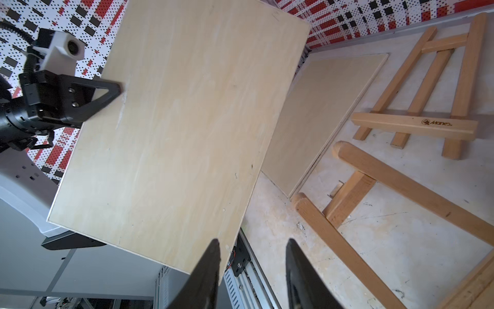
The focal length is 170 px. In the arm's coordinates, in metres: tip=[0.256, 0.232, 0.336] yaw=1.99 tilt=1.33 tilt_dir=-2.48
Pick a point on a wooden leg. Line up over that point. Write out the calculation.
Wooden leg: pixel (359, 185)
Spot straight below the gripper: (376, 295)
Error right in the image ~ 0.047 m, after correcting for the viewing angle (in raw pixels, the point is left of the landing spot)
Error up in the image ~ 0.076 m
Image right, in the arm's axes = (cos(yaw), sin(yaw)) = (cos(1.99), sin(1.99)) = (-0.407, 0.913)
Image up, in the arm's axes = (-sin(yaw), cos(yaw)) = (-0.913, -0.407)
Move = error right * image right + error up * image up = 0.047 * (-0.407, 0.913) + 0.076 * (-0.913, -0.407) = (-0.089, 0.012) m
Goal = tip + move = (0.256, 0.232) + (-0.089, 0.012) = (0.167, 0.244) m
Distance to move = sqrt((-0.089)**2 + 0.012**2) = 0.090 m
Lined up before the move (within 0.02 m)? 0.090 >= 0.02, so no
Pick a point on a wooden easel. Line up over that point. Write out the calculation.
Wooden easel: pixel (419, 126)
Spot straight below the gripper: (376, 295)
Error right in the image ~ 0.155 m
Error up in the image ~ 0.219 m
Image right, in the arm's axes = (cos(yaw), sin(yaw)) = (cos(1.99), sin(1.99)) = (-0.407, 0.913)
Image up, in the arm's axes = (-sin(yaw), cos(yaw)) = (-0.913, -0.407)
Move = error right * image right + error up * image up = 0.155 * (-0.407, 0.913) + 0.219 * (-0.913, -0.407) = (-0.263, 0.052) m
Goal = tip + move = (0.256, 0.232) + (-0.263, 0.052) = (-0.007, 0.284) m
Distance to move = sqrt((-0.263)**2 + 0.052**2) = 0.268 m
Lined up before the move (within 0.02 m)? 0.268 >= 0.02, so no
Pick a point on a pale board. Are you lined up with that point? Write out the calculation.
Pale board: pixel (155, 191)
Spot straight below the gripper: (376, 295)
Error right in the image ~ -0.192 m
Error up in the image ~ 0.114 m
Image right, in the arm's axes = (cos(yaw), sin(yaw)) = (cos(1.99), sin(1.99)) = (-0.407, 0.913)
Image up, in the arm's axes = (-sin(yaw), cos(yaw)) = (-0.913, -0.407)
Move = error right * image right + error up * image up = -0.192 * (-0.407, 0.913) + 0.114 * (-0.913, -0.407) = (-0.026, -0.222) m
Goal = tip + move = (0.256, 0.232) + (-0.026, -0.222) = (0.230, 0.010) m
Distance to move = sqrt((-0.026)**2 + (-0.222)**2) = 0.224 m
Lined up (within 0.02 m)? 0.224 >= 0.02, so no
